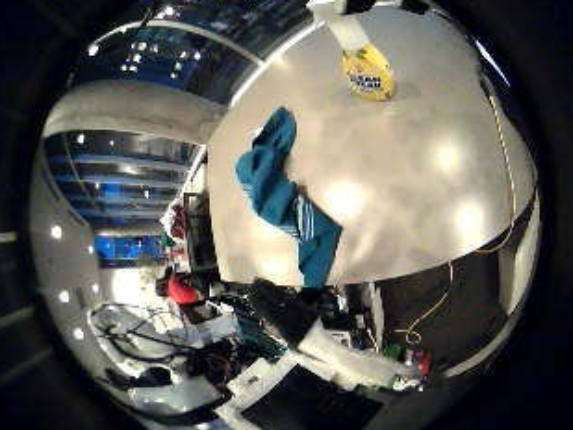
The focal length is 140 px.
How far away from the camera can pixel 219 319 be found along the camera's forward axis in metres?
0.470

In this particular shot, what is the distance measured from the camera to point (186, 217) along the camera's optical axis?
4.630ft

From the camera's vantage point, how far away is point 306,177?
35.1 cm

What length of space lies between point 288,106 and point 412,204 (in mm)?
451

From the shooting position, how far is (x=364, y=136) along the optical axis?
25.2 centimetres

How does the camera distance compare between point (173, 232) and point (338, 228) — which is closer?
point (338, 228)

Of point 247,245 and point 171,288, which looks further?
point 171,288

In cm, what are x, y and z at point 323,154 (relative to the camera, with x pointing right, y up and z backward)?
(9.0, 14.6, -31.8)

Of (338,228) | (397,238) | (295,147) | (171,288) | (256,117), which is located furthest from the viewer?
(171,288)

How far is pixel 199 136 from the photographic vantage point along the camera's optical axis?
1.376 metres

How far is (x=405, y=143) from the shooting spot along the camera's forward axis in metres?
0.199

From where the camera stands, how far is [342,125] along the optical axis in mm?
283

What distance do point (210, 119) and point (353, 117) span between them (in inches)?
68.61

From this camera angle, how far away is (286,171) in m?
0.394

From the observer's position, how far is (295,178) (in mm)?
374

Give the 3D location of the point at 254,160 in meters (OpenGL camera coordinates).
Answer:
(-0.083, 0.144, -0.350)

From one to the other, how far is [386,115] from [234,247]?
669mm

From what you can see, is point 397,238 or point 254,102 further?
point 254,102

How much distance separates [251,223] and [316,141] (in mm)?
343

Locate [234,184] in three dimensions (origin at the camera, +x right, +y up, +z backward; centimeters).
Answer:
(-22.7, 13.3, -58.5)

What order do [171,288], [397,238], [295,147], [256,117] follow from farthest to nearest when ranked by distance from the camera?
[171,288], [256,117], [295,147], [397,238]

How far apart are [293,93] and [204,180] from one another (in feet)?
6.496

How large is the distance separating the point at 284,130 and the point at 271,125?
47mm
